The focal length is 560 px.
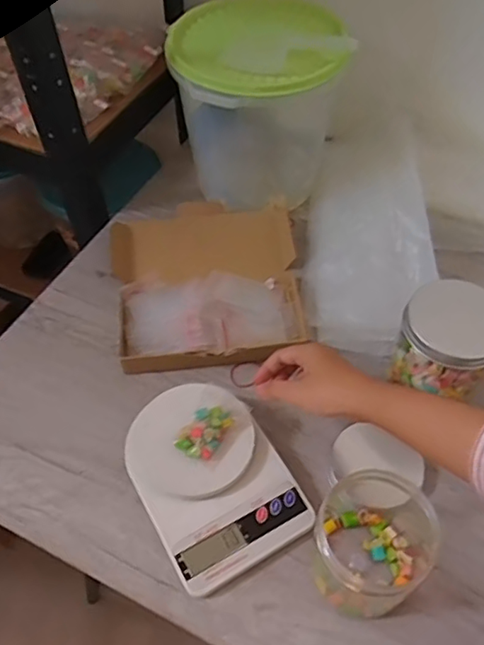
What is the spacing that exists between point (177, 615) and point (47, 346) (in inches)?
12.86

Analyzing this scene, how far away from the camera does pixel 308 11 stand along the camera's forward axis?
2.317ft

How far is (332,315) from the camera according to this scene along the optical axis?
64.1cm

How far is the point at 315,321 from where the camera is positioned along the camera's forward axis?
25.39 inches

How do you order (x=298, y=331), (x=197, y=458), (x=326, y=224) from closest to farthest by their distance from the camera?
(x=197, y=458) → (x=298, y=331) → (x=326, y=224)

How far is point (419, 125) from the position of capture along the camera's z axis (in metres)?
0.784

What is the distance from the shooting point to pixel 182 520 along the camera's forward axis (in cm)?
49.5

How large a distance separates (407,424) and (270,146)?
0.497 m

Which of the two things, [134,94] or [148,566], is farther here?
[134,94]

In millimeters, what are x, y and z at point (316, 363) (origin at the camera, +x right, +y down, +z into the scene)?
(63, 34, 468)

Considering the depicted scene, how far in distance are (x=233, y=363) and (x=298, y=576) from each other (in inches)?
8.78

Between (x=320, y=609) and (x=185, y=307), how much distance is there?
13.47 inches

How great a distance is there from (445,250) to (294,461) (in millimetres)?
352

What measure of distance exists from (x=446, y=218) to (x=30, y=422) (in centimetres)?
55.8

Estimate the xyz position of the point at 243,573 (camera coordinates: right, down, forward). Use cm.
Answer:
(0.1, 22.1, 48.7)

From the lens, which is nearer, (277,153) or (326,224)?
(326,224)

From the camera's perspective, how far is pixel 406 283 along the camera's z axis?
639mm

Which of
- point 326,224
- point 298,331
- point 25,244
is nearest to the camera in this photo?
point 298,331

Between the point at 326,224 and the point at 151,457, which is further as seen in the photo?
the point at 326,224

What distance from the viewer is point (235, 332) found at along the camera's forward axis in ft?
2.094

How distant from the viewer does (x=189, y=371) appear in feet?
2.033

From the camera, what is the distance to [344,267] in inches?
26.05

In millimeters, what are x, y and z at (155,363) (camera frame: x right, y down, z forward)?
(-92, 44, 596)
